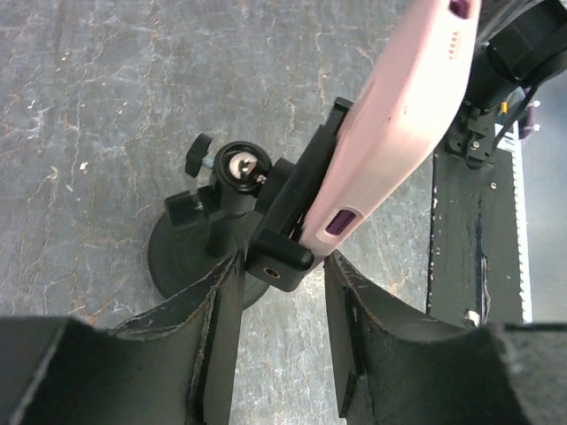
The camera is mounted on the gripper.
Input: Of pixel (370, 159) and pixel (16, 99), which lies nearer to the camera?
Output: Pixel (370, 159) is closer.
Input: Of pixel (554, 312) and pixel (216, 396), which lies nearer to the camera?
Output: Pixel (216, 396) is closer.
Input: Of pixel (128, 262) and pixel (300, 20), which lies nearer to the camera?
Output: Pixel (128, 262) is closer.
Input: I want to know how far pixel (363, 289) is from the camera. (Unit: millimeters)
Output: Pixel (363, 289) sits about 97mm away.
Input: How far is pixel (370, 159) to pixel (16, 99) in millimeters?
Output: Roughly 357mm in a straight line.
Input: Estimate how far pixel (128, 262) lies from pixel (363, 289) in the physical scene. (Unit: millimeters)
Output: Close to 250mm.
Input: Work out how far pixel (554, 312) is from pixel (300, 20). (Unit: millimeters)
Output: That's roughly 456mm.
